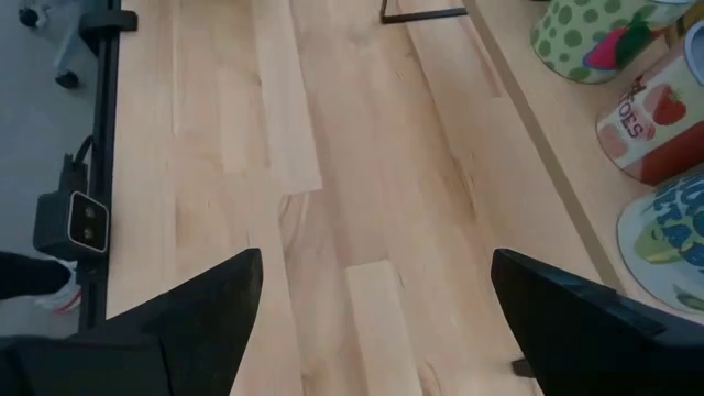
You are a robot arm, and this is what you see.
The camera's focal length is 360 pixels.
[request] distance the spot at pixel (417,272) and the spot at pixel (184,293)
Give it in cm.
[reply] 26.6 centimeters
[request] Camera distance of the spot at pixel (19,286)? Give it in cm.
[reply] 86.9 centimeters
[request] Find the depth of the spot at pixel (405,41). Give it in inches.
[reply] 16.7 inches
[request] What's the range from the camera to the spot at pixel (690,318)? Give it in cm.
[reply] 16.8 centimeters
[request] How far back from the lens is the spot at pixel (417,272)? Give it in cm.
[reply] 31.8 centimeters
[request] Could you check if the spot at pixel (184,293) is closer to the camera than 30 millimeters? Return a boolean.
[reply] false
